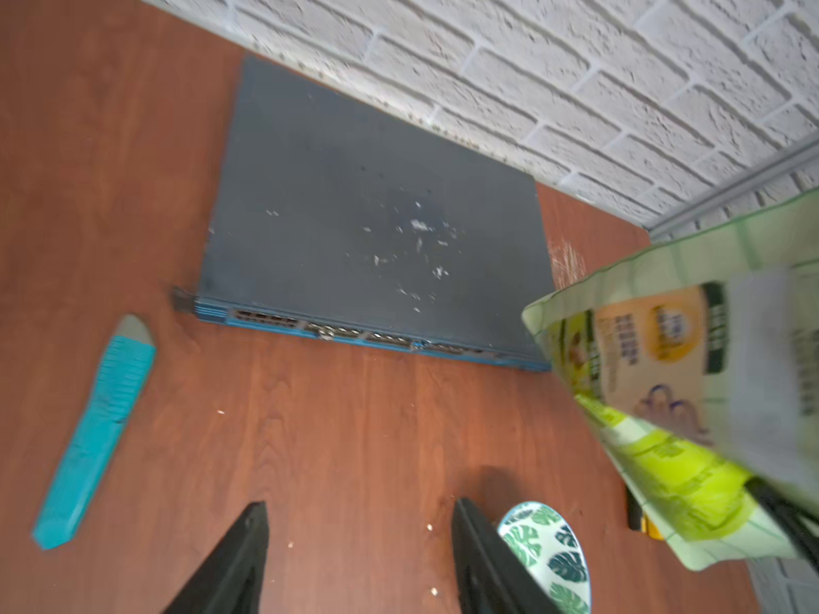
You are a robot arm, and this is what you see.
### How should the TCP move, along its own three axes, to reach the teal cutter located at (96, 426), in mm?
200 mm left, then 97 mm down, then 133 mm forward

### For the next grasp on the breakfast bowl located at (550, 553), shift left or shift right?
Right

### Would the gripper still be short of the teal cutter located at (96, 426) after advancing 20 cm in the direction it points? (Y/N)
N

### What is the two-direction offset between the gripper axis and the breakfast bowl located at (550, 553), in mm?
192 mm right, then 275 mm down

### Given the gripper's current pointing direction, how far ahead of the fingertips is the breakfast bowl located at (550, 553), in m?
~0.149 m

